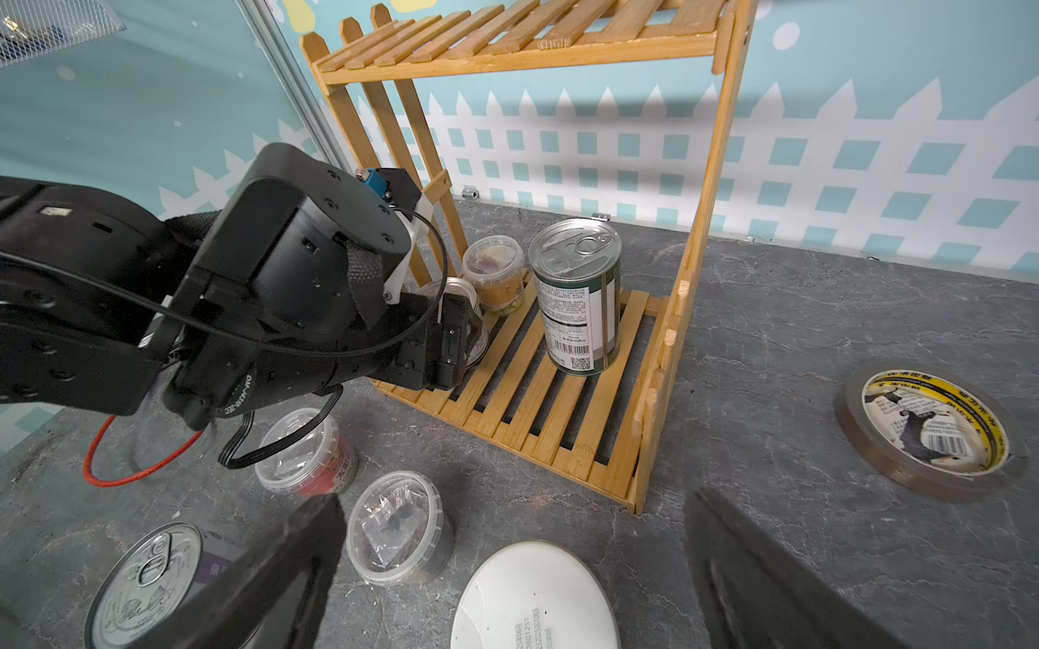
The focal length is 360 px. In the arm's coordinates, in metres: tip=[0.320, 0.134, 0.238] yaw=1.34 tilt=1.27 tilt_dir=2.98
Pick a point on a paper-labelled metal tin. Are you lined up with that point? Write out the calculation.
Paper-labelled metal tin: at (579, 298)
Where the gripper would land, going straight down: (561, 616)
Gap right in the image ~ 0.033 m
Gap up in the image ~ 0.190 m
Image right, in the arm's axes = (cos(yaw), sin(yaw)) = (cos(1.34), sin(1.34)) = (0.229, 0.973)
Image up, in the arm's axes = (-sin(yaw), cos(yaw)) = (-0.973, 0.229)
Move = gap right * image right + gap up * image up = 0.033 * (0.229, 0.973) + 0.190 * (-0.973, 0.229) = (-0.177, 0.076) m
Goal = tip + move = (0.320, 0.134) + (-0.177, 0.076) = (0.143, 0.210) m
Distance to move = sqrt((-0.177)**2 + 0.076**2) = 0.193 m
Lined up (within 0.02 m)? 0.193 >= 0.02, so no
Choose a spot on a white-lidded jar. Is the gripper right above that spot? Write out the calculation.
White-lidded jar: at (534, 595)
Where the gripper would land, going straight down: (561, 616)
Gap right in the image ~ -0.013 m
Gap up in the image ~ 0.008 m
Image right, in the arm's axes = (cos(yaw), sin(yaw)) = (cos(1.34), sin(1.34)) = (0.229, 0.973)
Image up, in the arm's axes = (-sin(yaw), cos(yaw)) = (-0.973, 0.229)
Move = gap right * image right + gap up * image up = -0.013 * (0.229, 0.973) + 0.008 * (-0.973, 0.229) = (-0.011, -0.011) m
Goal = tip + move = (0.320, 0.134) + (-0.011, -0.011) = (0.309, 0.123) m
Distance to move = sqrt((-0.011)**2 + (-0.011)**2) = 0.016 m
Lined up (within 0.02 m)? 0.016 < 0.02, so yes
